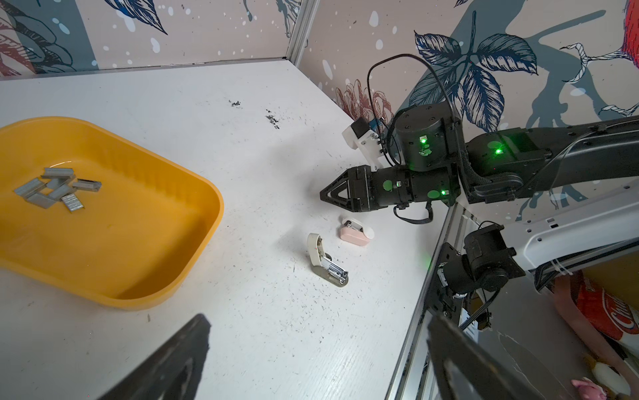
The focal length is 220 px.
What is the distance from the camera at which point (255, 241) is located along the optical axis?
14.27 inches

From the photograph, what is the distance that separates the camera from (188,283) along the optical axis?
292mm

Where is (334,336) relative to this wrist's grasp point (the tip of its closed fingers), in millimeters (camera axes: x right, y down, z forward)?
(25, 143, 236)

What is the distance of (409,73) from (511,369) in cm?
67.1

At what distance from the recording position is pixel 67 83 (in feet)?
1.25

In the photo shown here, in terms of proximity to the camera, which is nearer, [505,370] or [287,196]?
[505,370]

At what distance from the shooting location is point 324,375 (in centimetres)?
29.7

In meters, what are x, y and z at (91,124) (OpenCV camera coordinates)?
(-0.291, -0.084, 0.287)

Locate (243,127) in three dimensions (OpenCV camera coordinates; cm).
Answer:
(-16.7, -14.1, 50.3)

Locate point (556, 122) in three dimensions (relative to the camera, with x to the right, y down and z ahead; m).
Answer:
(0.535, -0.152, 0.503)

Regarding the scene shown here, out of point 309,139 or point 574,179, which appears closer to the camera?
point 574,179

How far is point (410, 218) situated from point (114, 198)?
1.887 feet

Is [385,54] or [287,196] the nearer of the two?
[287,196]

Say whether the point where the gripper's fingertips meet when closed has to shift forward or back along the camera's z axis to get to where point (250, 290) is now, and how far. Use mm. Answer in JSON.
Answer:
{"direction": "forward", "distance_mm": 224}

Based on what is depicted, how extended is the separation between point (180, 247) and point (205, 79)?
0.41 m

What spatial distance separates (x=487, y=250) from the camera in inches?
15.05

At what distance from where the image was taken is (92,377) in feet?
0.71

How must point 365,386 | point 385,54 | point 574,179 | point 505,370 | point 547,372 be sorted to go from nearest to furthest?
point 505,370
point 574,179
point 365,386
point 547,372
point 385,54

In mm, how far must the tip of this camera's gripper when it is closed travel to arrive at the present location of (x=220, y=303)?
251

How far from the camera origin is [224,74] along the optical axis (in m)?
0.58

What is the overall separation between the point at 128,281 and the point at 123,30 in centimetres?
46.9

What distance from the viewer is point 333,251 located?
416 mm

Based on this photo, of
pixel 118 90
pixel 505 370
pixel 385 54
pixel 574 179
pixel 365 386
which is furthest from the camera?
pixel 385 54

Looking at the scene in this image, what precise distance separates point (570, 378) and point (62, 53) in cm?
116.2

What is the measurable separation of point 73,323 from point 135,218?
12.0 centimetres

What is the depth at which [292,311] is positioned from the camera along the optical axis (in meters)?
0.33

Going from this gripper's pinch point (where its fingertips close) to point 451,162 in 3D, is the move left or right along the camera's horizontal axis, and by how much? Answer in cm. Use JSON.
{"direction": "right", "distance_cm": 16.7}
